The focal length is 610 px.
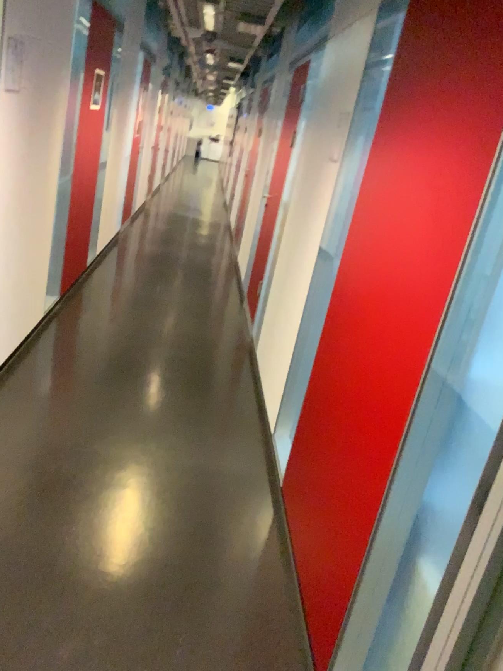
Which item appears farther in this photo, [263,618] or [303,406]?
[303,406]

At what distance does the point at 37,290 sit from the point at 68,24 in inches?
65.4

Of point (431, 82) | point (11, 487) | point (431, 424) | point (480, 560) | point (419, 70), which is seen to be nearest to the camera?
point (480, 560)

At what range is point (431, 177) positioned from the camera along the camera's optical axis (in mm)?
1589

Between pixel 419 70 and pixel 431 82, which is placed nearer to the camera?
pixel 431 82

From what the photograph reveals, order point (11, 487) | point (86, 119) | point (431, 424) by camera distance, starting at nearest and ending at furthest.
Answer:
point (431, 424)
point (11, 487)
point (86, 119)

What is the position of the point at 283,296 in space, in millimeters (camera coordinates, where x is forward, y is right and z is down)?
(3389, 178, -215)

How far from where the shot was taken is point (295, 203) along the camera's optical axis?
11.5 ft

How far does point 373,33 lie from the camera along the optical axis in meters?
2.54

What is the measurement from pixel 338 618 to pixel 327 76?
2.59 meters

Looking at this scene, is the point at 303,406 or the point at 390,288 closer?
the point at 390,288

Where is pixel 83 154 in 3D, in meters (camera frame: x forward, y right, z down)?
(4.73, -1.30, -1.40)

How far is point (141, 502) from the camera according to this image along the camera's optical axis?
259cm

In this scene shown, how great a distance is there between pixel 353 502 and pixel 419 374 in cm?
51

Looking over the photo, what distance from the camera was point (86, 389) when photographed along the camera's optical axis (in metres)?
3.49

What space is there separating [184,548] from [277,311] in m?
1.45

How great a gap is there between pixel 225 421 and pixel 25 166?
5.79 feet

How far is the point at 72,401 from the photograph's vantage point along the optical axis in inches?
130

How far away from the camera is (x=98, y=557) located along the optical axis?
2216 millimetres

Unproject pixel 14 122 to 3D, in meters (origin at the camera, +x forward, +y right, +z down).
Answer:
(2.92, -1.14, -1.02)

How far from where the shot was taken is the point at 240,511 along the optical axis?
2676 mm

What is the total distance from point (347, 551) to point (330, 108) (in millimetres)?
2110

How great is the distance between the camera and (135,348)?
4.25 metres
